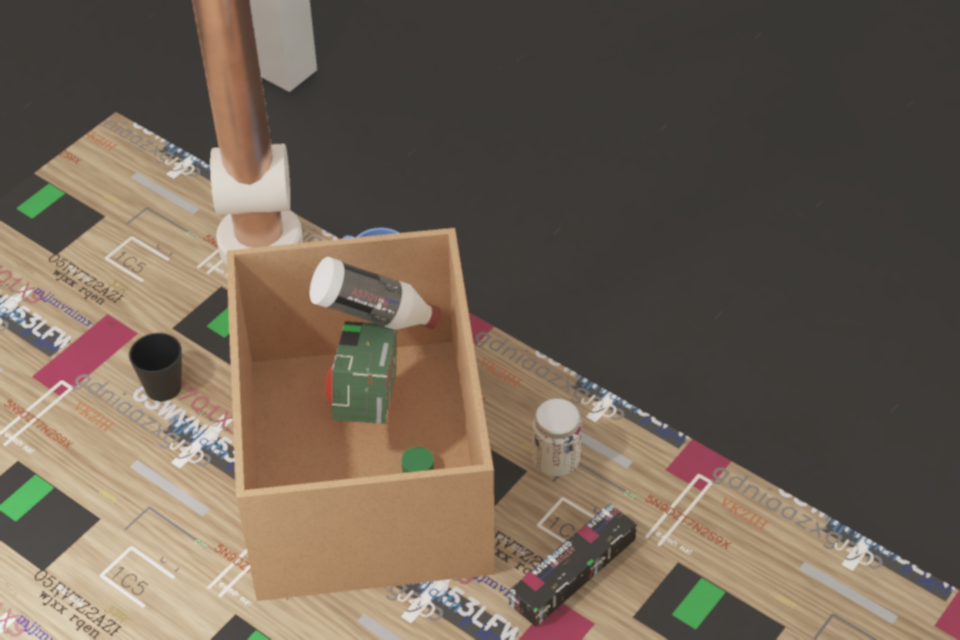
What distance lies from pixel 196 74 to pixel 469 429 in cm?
196.9

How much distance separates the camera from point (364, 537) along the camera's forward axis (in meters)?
2.142

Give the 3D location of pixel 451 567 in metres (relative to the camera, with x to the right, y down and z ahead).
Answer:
(-0.036, 0.309, 2.213)

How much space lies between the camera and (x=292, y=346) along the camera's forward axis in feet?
8.063

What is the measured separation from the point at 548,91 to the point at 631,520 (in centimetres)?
189.5

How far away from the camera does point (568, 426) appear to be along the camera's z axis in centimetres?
227.3

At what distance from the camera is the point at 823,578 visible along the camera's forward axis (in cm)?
222.7

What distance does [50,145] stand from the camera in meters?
3.881

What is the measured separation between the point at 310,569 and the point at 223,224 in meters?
0.642

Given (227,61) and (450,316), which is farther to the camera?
(450,316)

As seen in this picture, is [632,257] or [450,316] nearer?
[450,316]

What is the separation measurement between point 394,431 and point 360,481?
32.6 cm

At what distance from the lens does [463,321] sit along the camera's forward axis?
222.7cm

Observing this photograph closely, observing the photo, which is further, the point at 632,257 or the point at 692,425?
the point at 632,257

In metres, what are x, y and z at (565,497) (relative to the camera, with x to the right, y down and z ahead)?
(0.112, 0.232, 2.315)

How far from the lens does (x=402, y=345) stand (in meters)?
2.485

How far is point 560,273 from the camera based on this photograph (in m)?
3.606
